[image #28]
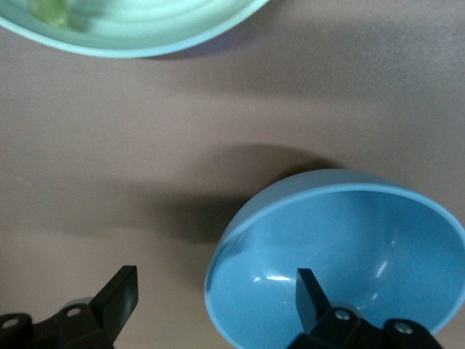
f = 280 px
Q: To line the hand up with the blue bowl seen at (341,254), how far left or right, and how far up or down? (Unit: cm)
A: Correction is 8.4 cm to the right and 0.7 cm up.
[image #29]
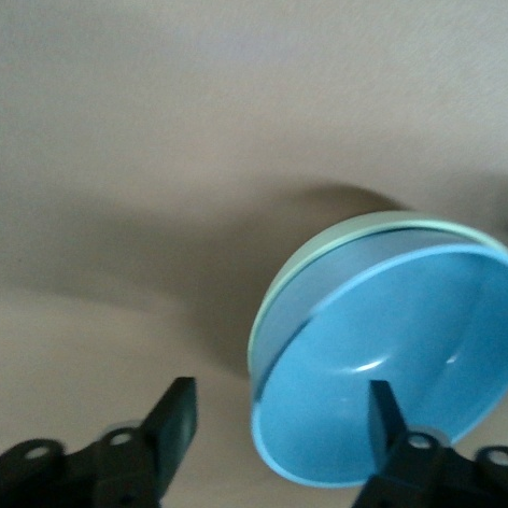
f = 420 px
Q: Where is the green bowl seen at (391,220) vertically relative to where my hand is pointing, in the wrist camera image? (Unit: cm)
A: 7.5 cm up in the wrist view.
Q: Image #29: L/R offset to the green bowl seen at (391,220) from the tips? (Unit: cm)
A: Best guess: 4.4 cm to the right.
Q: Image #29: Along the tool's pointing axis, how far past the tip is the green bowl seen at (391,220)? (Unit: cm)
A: About 1.3 cm, forward only.
